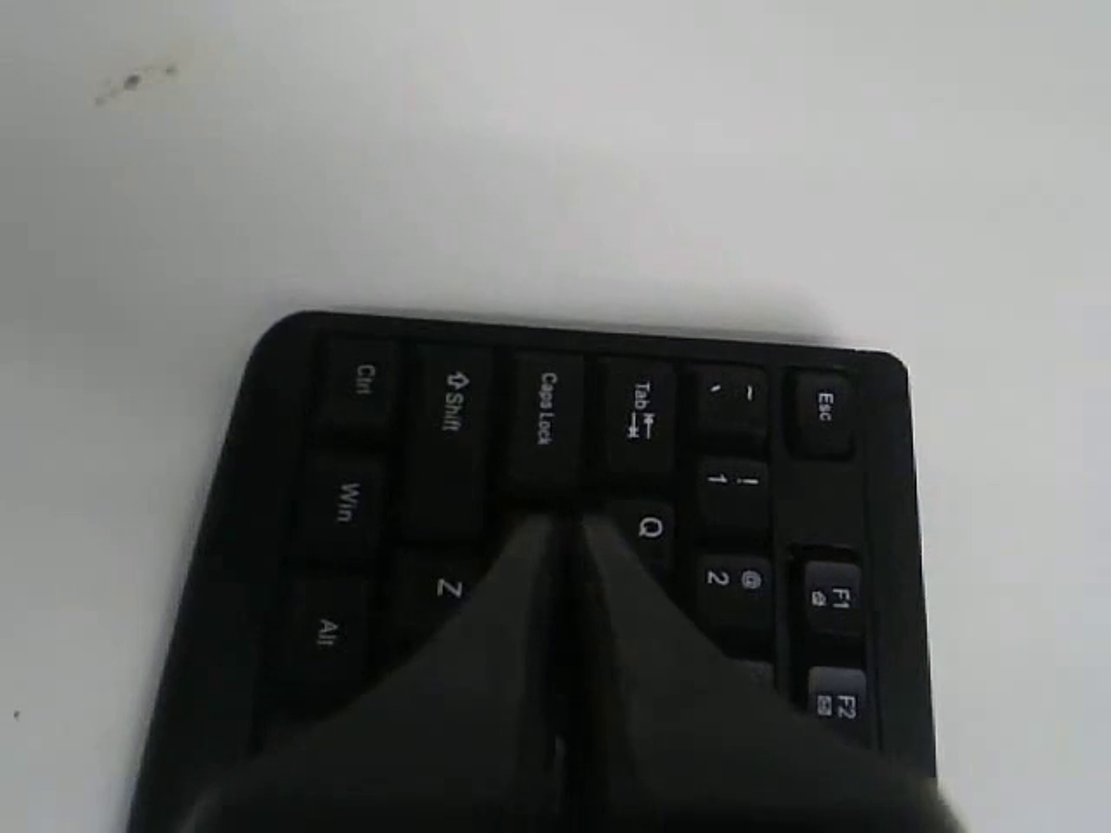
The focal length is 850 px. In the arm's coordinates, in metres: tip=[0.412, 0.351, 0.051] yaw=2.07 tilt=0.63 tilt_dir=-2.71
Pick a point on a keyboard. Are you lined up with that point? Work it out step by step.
Keyboard: pixel (391, 443)
Going straight down, the gripper lands at: (538, 621)
Gap right in the image ≈ -0.031 m
Gap up in the image ≈ 0.034 m
Image right, in the arm's axes = (cos(yaw), sin(yaw)) = (cos(2.07), sin(2.07)) = (-0.479, 0.878)
Image up, in the arm's axes = (-sin(yaw), cos(yaw)) = (-0.878, -0.479)
Move = gap right × image right + gap up × image up = -0.031 × (-0.479, 0.878) + 0.034 × (-0.878, -0.479) = (-0.015, -0.044) m
Target = tip + move = (0.412, 0.351) + (-0.015, -0.044) = (0.397, 0.307) m
Distance to move = √((-0.015)² + (-0.044)²) = 0.046 m
Lined up (within 0.02 m)? 0.046 ≥ 0.02, so no
